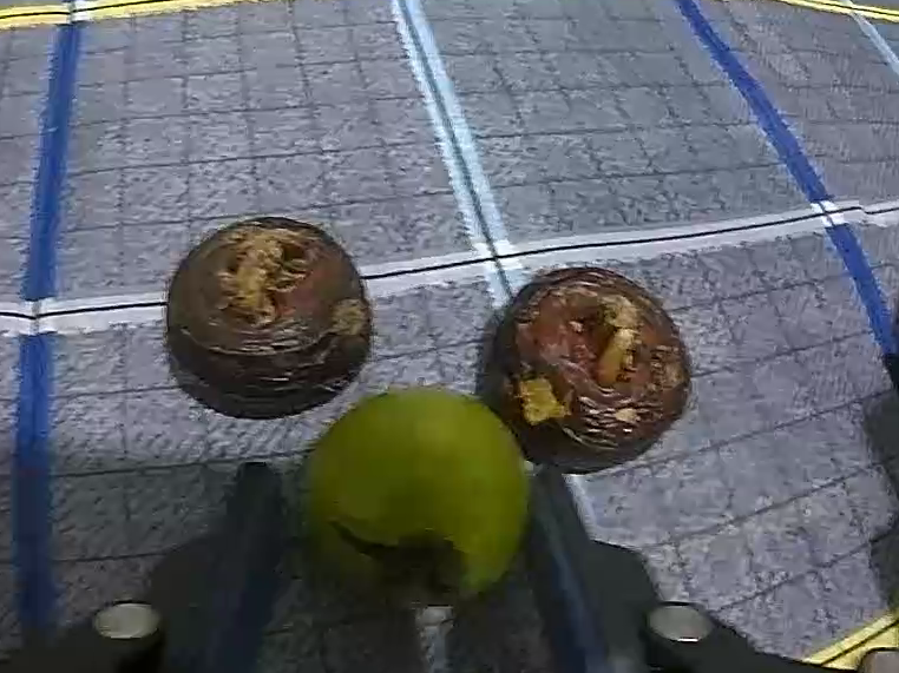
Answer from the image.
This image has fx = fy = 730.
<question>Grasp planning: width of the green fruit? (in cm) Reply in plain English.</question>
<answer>Roughly 3.5 centimeters.</answer>
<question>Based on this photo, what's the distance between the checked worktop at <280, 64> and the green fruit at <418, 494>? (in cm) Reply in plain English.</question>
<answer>Approximately 13.5 centimeters.</answer>
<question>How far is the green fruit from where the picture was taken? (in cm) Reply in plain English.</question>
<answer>The camera is 10.2 centimeters from the green fruit.</answer>
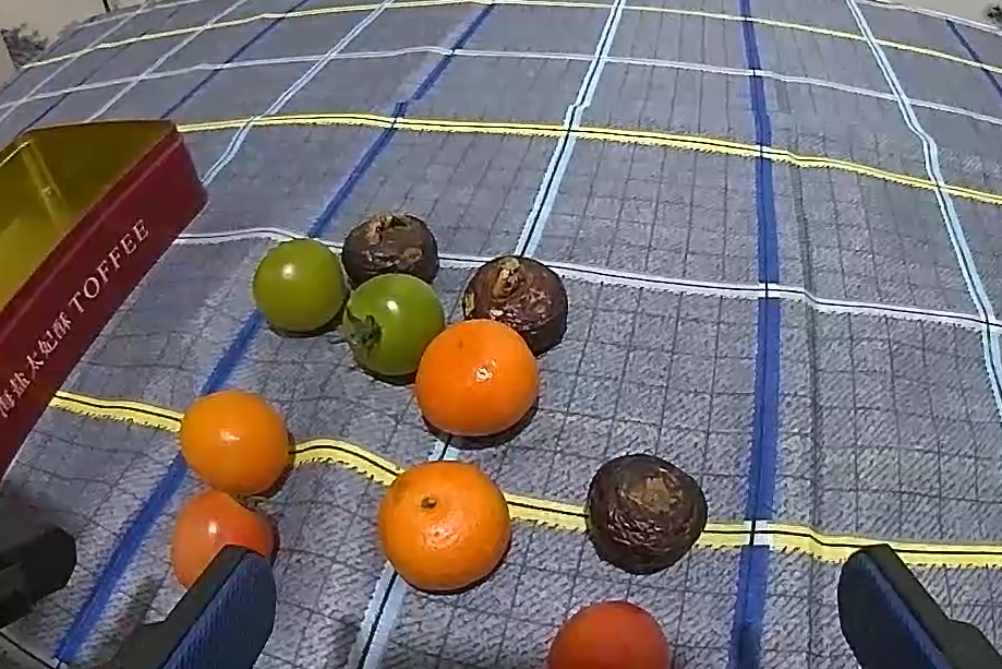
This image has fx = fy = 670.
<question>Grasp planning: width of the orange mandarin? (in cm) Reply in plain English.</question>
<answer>Roughly 4.0 centimeters.</answer>
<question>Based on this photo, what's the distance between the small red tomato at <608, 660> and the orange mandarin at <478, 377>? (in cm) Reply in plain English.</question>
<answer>Approximately 9.5 centimeters.</answer>
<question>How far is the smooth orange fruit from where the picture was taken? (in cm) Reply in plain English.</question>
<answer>The camera is 19.7 centimeters from the smooth orange fruit.</answer>
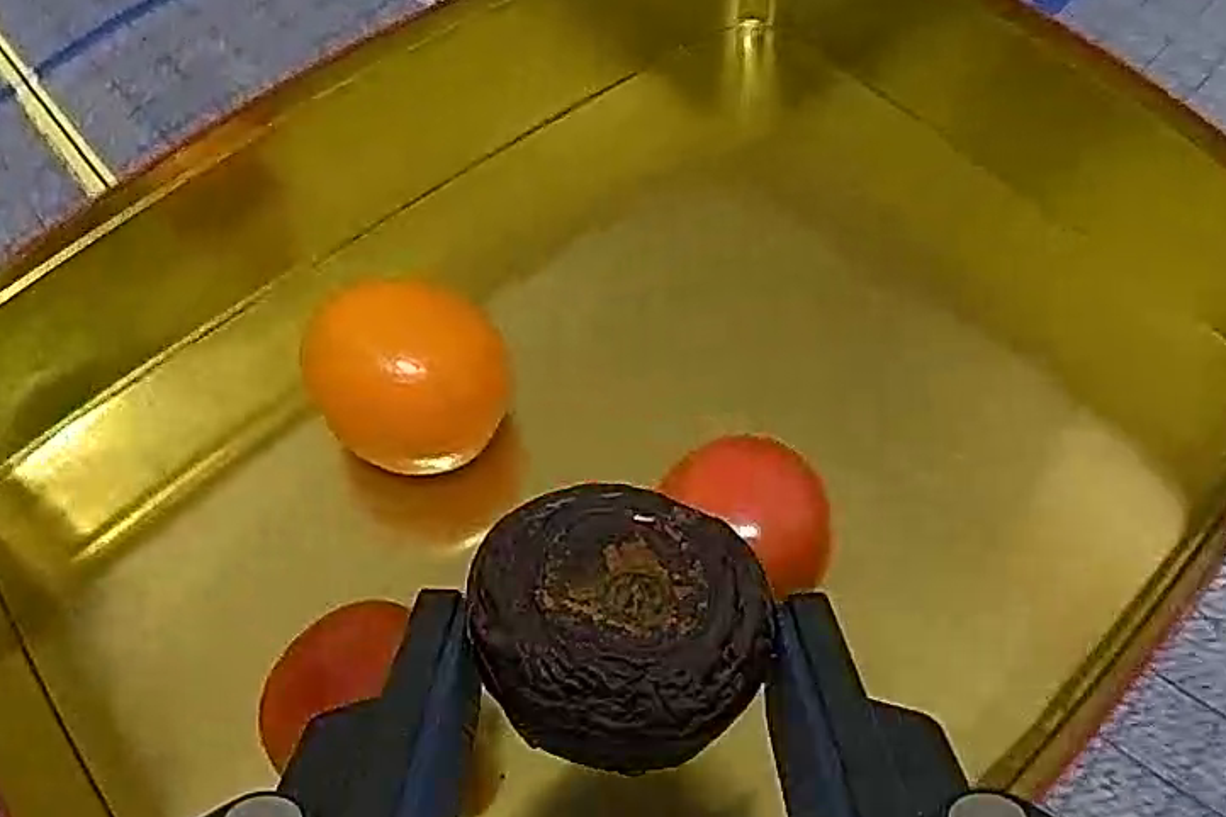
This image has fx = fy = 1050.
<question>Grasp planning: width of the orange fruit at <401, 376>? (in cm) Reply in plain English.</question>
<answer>Roughly 3.8 centimeters.</answer>
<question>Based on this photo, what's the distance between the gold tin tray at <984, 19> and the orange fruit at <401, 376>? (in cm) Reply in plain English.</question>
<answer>Approximately 14.6 centimeters.</answer>
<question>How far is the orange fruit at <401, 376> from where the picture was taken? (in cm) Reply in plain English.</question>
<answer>The camera is 17.5 centimeters from the orange fruit at <401, 376>.</answer>
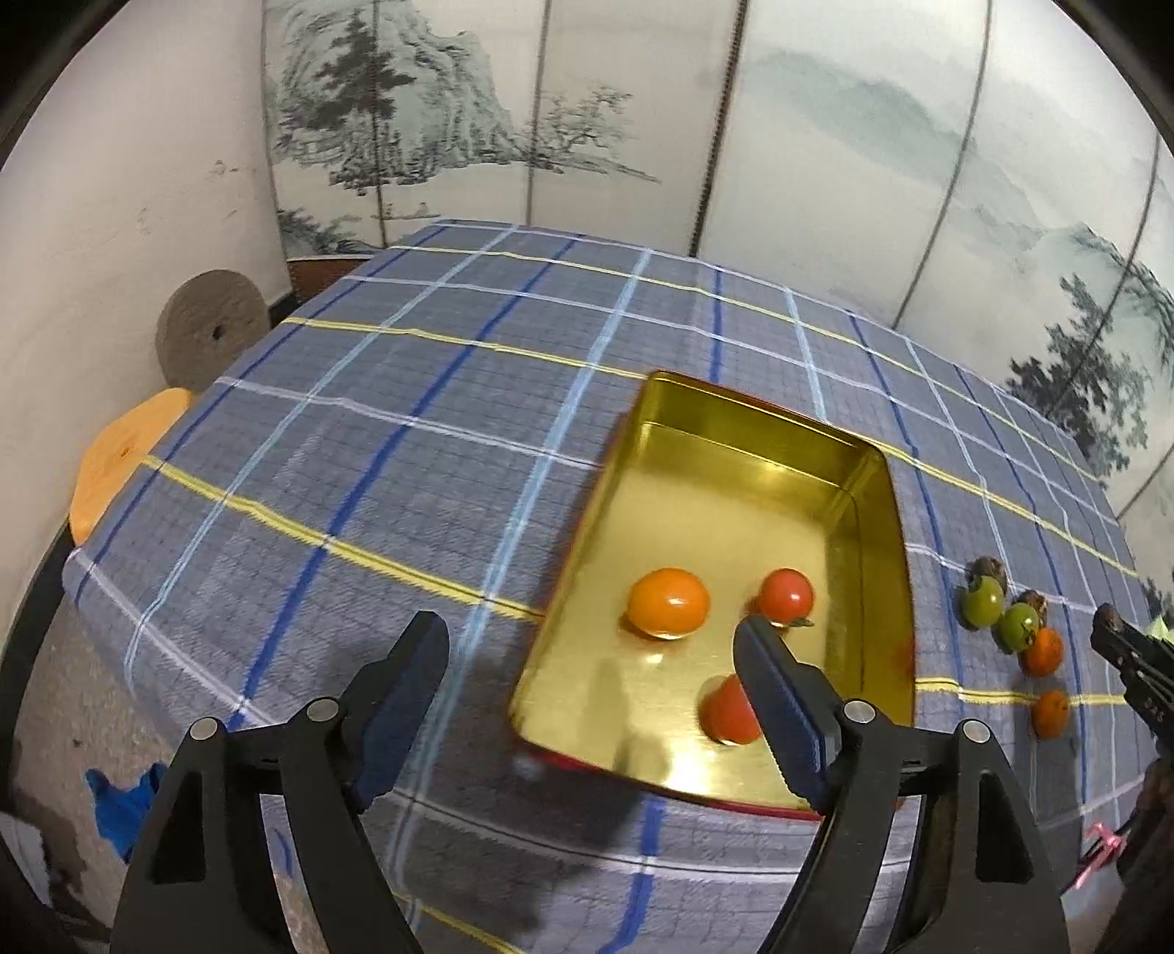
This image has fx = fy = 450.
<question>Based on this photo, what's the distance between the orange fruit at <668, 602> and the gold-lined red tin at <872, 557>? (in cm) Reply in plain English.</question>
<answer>Approximately 15.0 centimeters.</answer>
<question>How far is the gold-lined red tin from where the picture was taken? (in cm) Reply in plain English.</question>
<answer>The camera is 24.2 centimeters from the gold-lined red tin.</answer>
